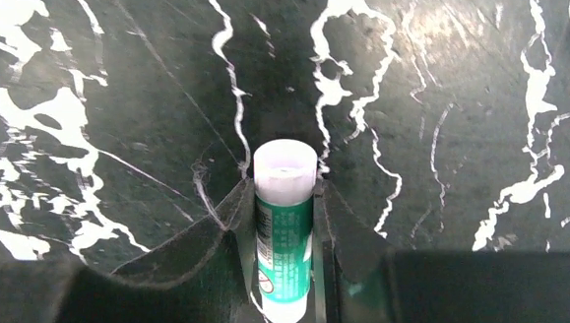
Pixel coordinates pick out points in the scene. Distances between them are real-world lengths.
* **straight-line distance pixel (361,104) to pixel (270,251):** 6 cm
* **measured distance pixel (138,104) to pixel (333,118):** 6 cm
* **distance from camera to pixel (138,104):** 14 cm
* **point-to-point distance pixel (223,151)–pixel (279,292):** 6 cm
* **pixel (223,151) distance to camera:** 15 cm
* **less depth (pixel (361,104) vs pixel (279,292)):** pixel (361,104)
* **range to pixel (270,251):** 15 cm
